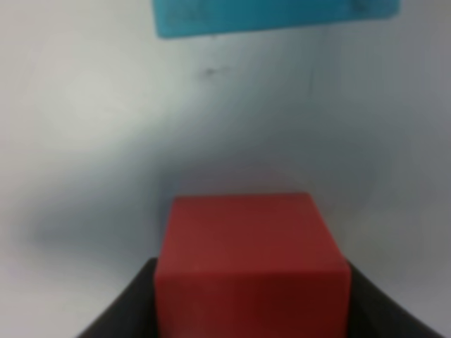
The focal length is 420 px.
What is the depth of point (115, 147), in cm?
10.6
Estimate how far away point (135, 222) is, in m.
0.112
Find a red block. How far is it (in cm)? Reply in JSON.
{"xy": [253, 261], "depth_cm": 8.7}
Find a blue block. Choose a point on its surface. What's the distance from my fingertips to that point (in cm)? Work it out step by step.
Where the fingertips would meet: at (240, 280), depth ≈ 12.0 cm
Blue block: at (275, 15), depth ≈ 9.7 cm
Forward = object depth - fingertip depth = 9.7 - 12.0 = -2.3 cm
Right of the fingertips ≈ 0.7 cm
Down from the fingertips ≈ -6.6 cm
Straight-line distance = √(forward² + right² + down²) = √((-2.3)² + 0.7² + (-6.6)²) = 7.0 cm
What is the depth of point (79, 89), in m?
0.102
